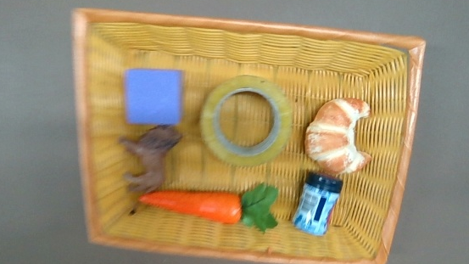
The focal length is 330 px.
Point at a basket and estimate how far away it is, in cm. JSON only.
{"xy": [321, 64], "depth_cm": 41.4}
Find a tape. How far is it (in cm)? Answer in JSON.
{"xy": [233, 154], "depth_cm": 41.3}
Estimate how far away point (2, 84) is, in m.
0.44
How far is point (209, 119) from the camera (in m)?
0.40
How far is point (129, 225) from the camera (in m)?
0.45
